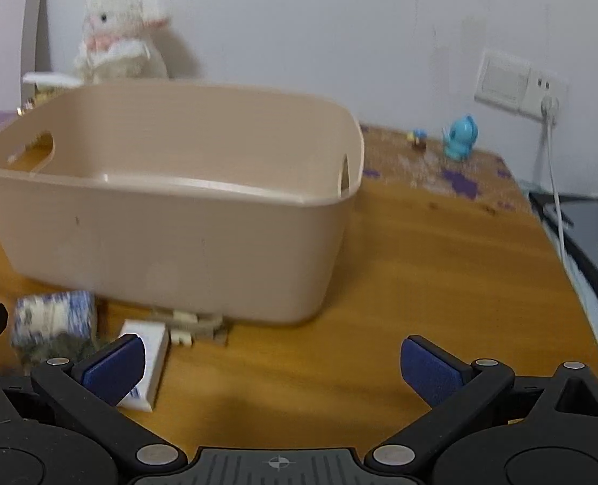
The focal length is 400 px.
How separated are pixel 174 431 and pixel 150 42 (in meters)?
0.570

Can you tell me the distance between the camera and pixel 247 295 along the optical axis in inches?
10.31

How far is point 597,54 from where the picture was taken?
0.501 meters

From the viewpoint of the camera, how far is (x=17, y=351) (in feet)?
0.724

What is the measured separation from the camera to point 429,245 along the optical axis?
40.1 cm

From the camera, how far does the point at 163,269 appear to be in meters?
0.248

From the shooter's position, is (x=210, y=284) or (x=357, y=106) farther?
(x=357, y=106)

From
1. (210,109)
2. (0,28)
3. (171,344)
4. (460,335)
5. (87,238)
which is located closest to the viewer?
(87,238)

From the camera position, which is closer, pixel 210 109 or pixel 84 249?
pixel 84 249

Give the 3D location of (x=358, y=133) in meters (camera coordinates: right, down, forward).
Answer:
(0.046, -0.084, 0.302)

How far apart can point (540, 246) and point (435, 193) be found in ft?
0.500

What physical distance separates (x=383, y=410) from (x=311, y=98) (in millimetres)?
281

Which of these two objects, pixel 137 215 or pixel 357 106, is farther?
pixel 357 106

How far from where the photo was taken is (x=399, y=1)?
52.5 cm

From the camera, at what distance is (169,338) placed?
265 millimetres

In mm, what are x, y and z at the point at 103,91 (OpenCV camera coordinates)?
(-205, -160, 366)

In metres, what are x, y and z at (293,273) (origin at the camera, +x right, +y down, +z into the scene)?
(-0.003, 0.019, 0.248)

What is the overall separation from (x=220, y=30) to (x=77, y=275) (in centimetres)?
49.3

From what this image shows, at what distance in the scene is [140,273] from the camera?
253mm

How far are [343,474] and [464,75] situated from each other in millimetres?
667

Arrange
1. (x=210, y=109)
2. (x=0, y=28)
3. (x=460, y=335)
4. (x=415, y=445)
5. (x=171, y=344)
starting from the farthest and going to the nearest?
(x=0, y=28), (x=210, y=109), (x=460, y=335), (x=171, y=344), (x=415, y=445)

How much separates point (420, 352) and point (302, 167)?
1.015ft

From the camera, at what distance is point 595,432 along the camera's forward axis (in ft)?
0.176
